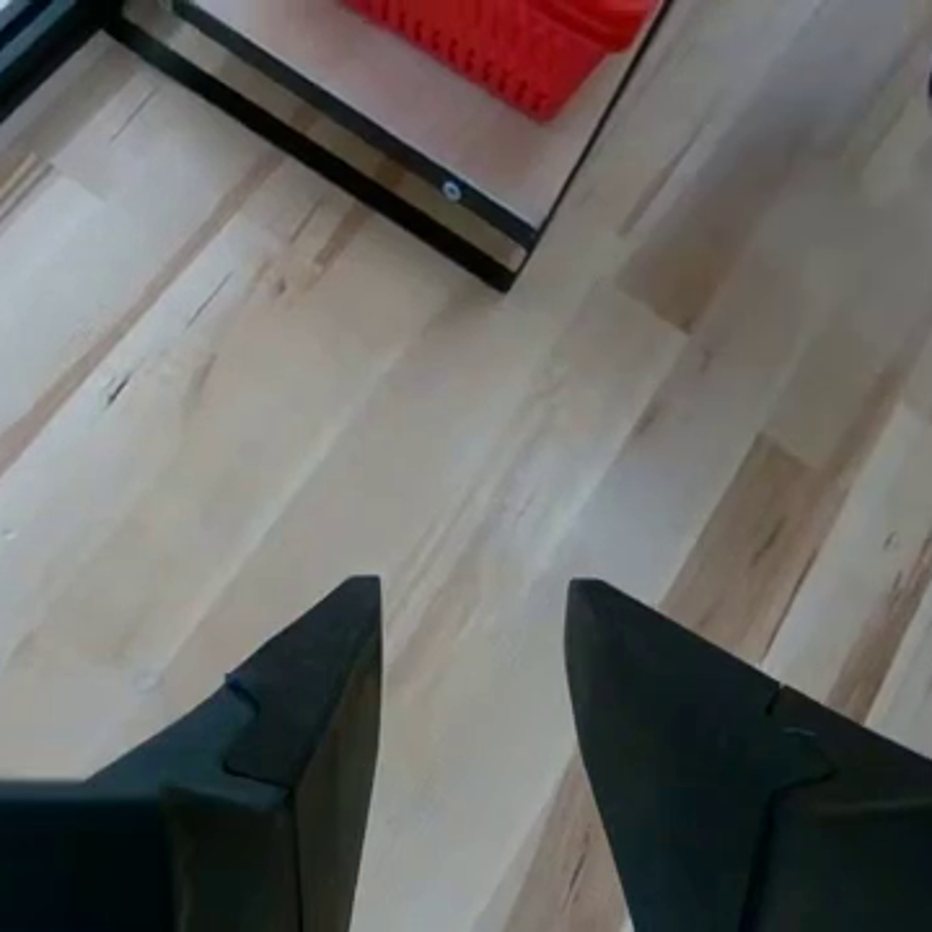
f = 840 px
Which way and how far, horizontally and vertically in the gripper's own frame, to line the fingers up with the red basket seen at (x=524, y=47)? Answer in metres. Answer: right 0.026, then up 0.094
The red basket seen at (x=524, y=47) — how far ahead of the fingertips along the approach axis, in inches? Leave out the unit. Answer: 8.4
